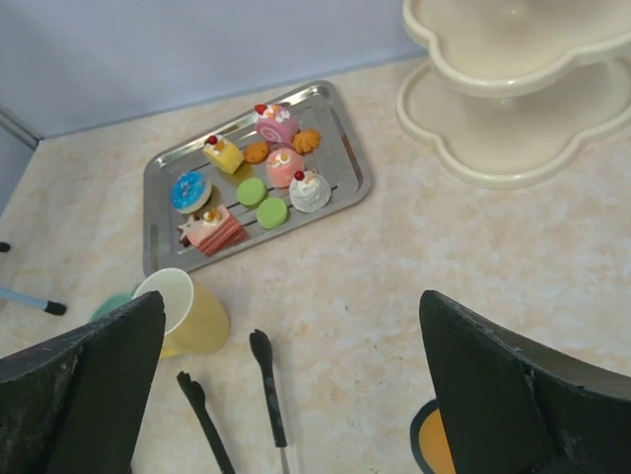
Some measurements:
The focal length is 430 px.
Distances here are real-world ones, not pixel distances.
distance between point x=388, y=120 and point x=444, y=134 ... 88 mm
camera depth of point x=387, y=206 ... 536 mm
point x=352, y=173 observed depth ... 581 mm
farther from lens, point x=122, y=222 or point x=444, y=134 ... Point x=122, y=222
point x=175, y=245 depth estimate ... 624 mm
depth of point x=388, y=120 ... 608 mm
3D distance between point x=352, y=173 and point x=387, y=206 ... 77 mm
